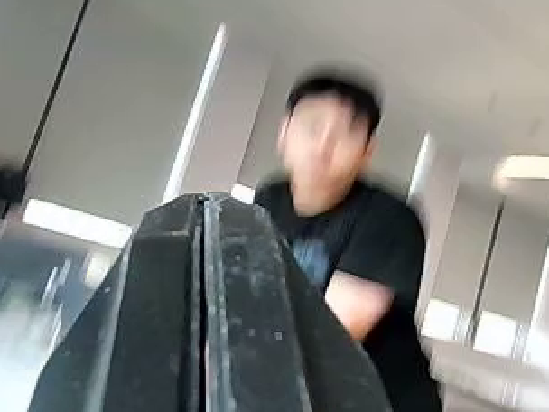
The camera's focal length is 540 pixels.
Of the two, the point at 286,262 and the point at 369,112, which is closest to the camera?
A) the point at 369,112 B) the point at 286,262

B) the point at 286,262

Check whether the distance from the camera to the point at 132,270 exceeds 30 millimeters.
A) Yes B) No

A) Yes

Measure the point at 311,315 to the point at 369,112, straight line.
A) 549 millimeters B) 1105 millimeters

B) 1105 millimeters

